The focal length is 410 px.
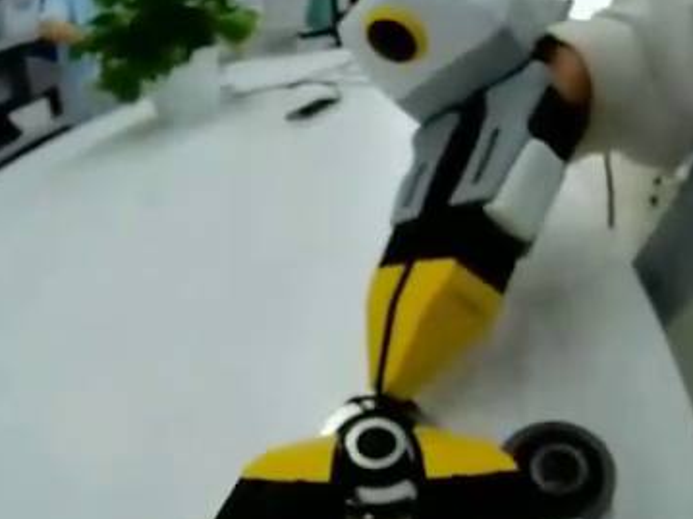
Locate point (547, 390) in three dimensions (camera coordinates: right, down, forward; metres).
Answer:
(0.082, 0.055, 0.149)

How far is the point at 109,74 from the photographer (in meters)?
0.578

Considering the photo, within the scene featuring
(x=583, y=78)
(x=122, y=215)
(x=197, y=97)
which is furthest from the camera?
(x=197, y=97)

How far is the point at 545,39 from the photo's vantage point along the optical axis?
0.147 m

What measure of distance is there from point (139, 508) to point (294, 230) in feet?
0.673

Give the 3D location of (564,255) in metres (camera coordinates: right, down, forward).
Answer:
(0.132, -0.002, 0.224)

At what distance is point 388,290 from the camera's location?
15.0cm

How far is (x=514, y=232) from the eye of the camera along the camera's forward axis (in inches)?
4.83

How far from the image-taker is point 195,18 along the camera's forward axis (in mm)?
557

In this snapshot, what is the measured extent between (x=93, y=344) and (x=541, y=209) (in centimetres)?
23.4

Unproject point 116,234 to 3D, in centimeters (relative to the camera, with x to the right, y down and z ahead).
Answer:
(-20.0, -2.0, 31.8)

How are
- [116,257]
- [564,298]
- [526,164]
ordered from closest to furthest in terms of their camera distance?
[526,164]
[564,298]
[116,257]

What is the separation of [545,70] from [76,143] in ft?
3.128

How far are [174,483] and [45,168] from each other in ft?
2.442

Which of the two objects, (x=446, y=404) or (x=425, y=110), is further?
(x=425, y=110)

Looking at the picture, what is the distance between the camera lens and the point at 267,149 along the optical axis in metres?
0.453

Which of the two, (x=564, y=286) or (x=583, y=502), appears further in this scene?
(x=564, y=286)

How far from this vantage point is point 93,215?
367mm

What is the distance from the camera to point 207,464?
139 mm

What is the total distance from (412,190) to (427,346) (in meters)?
0.078

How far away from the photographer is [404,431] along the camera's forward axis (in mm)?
125

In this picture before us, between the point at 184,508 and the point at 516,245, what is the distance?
151mm

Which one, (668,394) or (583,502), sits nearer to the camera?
(583,502)
